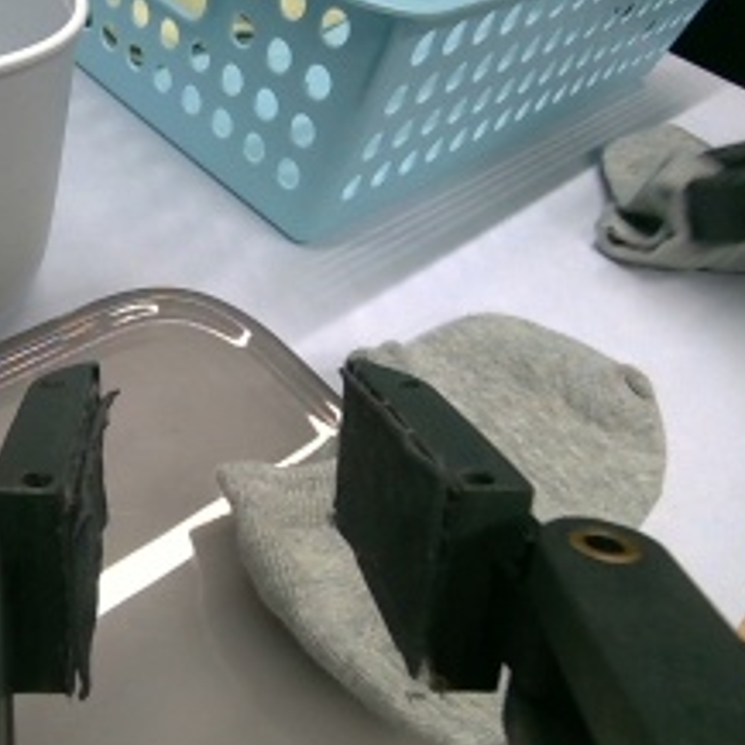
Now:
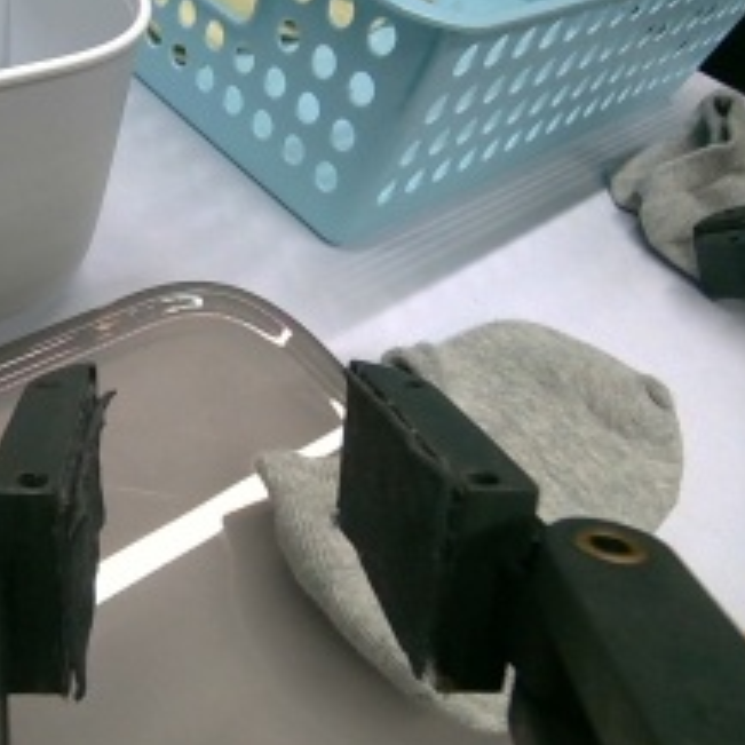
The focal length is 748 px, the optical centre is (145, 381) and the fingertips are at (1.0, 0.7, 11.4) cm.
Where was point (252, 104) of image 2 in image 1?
[210, 103]
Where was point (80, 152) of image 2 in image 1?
[23, 157]
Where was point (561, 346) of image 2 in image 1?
[536, 338]
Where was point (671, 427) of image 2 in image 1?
[651, 417]
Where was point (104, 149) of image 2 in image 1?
[50, 153]
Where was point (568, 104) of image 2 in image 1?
[535, 90]
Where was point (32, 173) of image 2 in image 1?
out of view
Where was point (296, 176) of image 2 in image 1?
[259, 175]
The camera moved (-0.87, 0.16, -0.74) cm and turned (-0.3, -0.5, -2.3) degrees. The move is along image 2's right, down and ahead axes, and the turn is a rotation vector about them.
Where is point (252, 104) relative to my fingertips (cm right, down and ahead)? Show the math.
Same point in image 1: (210, 103)
Lens distortion: small
With the camera's turn undone = (210, 103) rotated by (0.3, 0.5, 2.3) degrees = (228, 101)
Shift in x = 228 − 252 = -24 px
Pixels from centre = 228 − 145 = 83 px
Depth = (focal length × move right − pixels from centre × move ahead) / shift = (748 × (-0.87) − 83 × (-0.74)) / (-24) = (-650.76 − (-61.42)) / (-24) = -589.34 / (-24) = 24.6 cm
Right of the camera = (x − centre x) × depth / focal length = (252 − 145) × 24.6 / 748 = 3.5 cm
Down from the camera = (y − centre y) × depth / focal length = (104 − 381) × 24.6 / 748 = -9.1 cm
From the fingertips = (right, down, depth) − fingertips = (3.5, -9.1, 24.6) − (1.0, 0.7, 11.4) = (2.5, -9.8, 13.2) cm
Between the fingers? no
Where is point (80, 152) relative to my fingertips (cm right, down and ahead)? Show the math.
Same point in image 1: (23, 157)
Lens distortion: small
With the camera's turn undone = (23, 157) rotated by (0.3, 0.5, 2.3) degrees = (39, 148)
Shift in x = 39 − 80 = -41 px
Pixels from centre = 39 − 145 = -106 px
Depth = (focal length × move right − pixels from centre × move ahead) / shift = (748 × (-0.87) − (-106) × (-0.74)) / (-41) = (-650.76 − 78.44) / (-41) = -729.2 / (-41) = 17.8 cm
Right of the camera = (x − centre x) × depth / focal length = (80 − 145) × 17.8 / 748 = -1.5 cm
Down from the camera = (y − centre y) × depth / focal length = (152 − 381) × 17.8 / 748 = -5.4 cm
From the fingertips = (right, down, depth) − fingertips = (-1.5, -5.4, 17.8) − (1.0, 0.7, 11.4) = (-2.5, -6.1, 6.4) cm
Between the fingers? no
